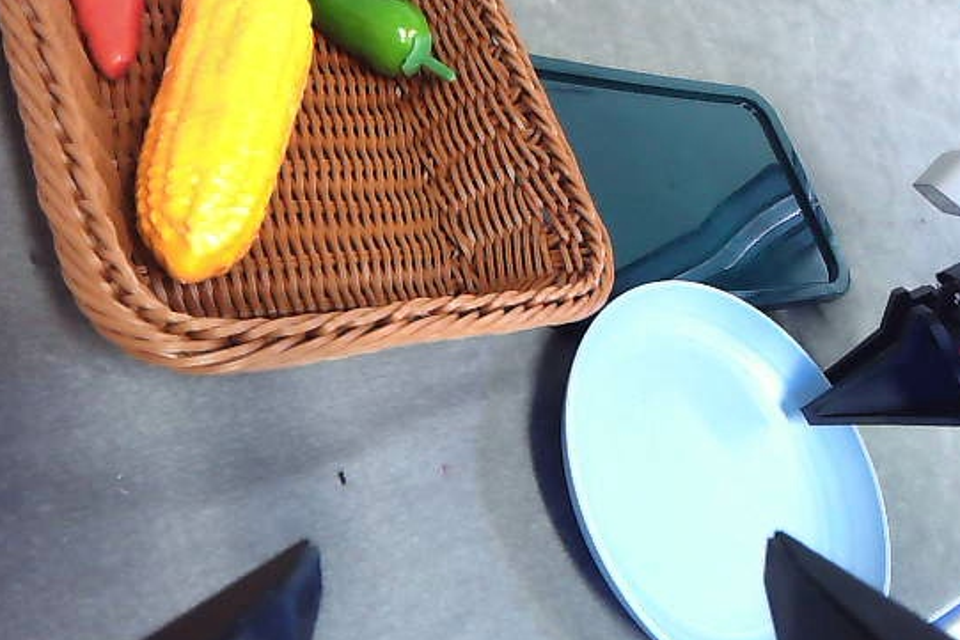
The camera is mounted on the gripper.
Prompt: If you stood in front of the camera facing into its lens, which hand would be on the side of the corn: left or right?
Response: right

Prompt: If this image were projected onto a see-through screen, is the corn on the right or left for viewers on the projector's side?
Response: left

